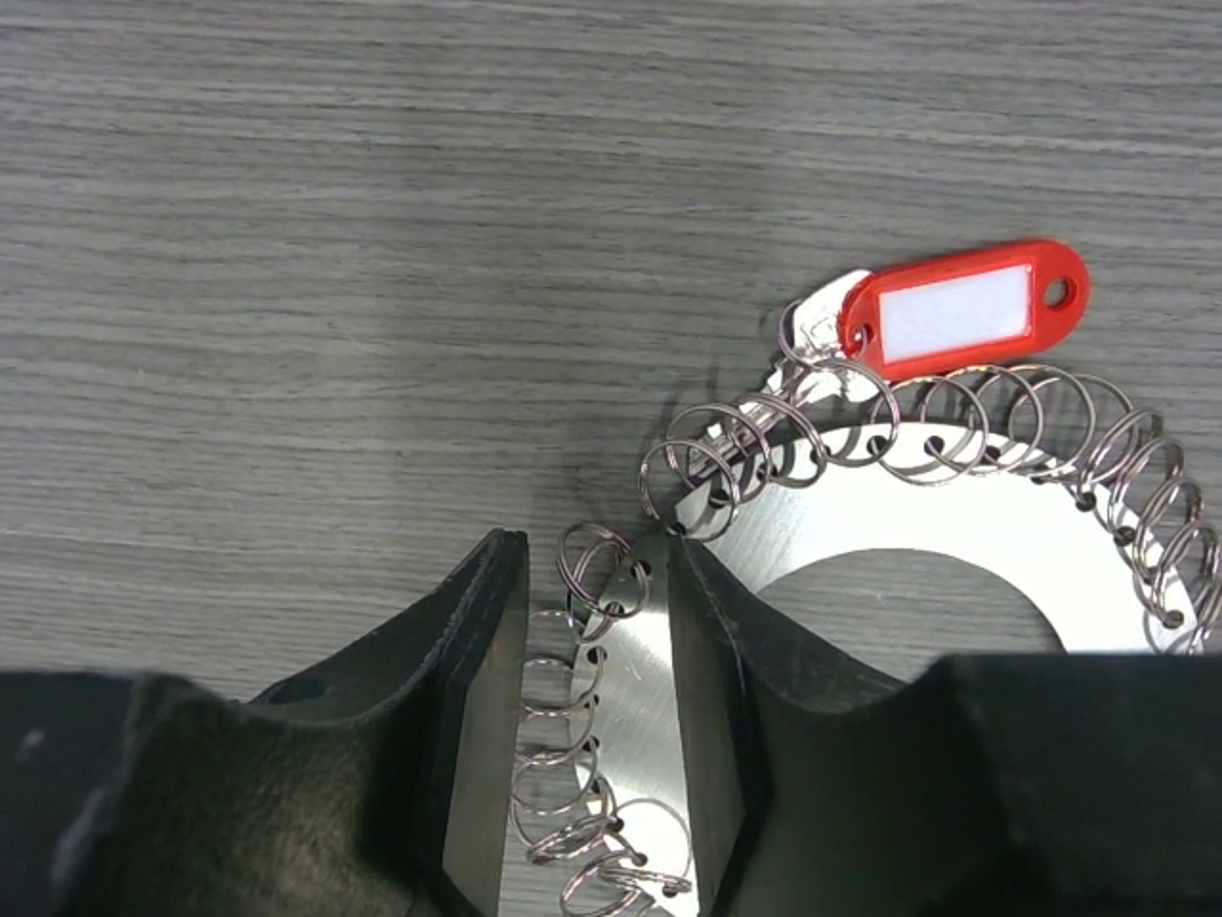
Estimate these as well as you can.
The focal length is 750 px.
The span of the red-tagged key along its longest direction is 0.050 metres.
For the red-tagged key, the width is 0.022 metres.
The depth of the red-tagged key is 0.146 metres.
